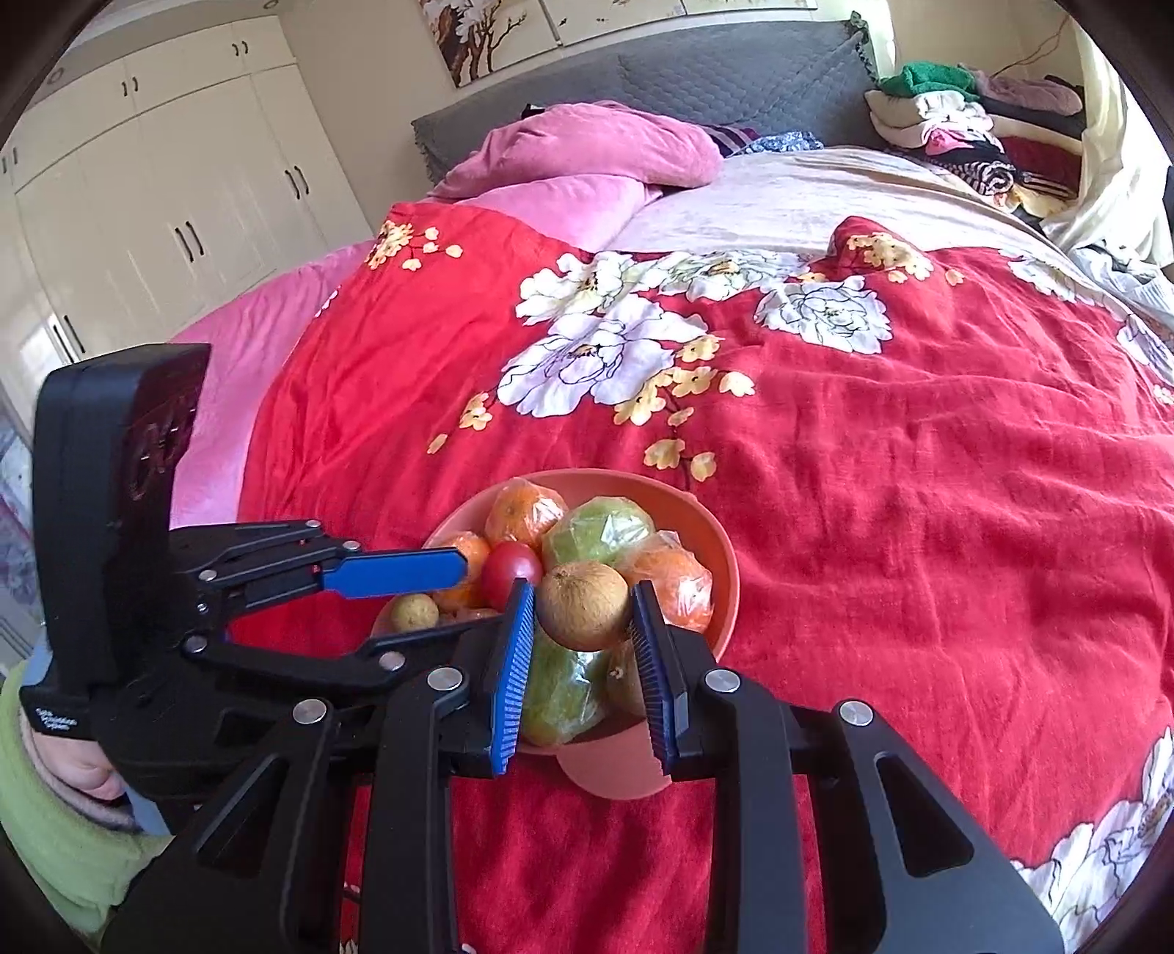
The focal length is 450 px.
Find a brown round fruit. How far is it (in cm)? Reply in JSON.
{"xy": [582, 602], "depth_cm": 11.4}
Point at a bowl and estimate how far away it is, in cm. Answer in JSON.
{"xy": [723, 565], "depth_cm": 16.2}
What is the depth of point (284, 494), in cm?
34.1
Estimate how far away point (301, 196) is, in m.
1.82
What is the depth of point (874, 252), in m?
0.29
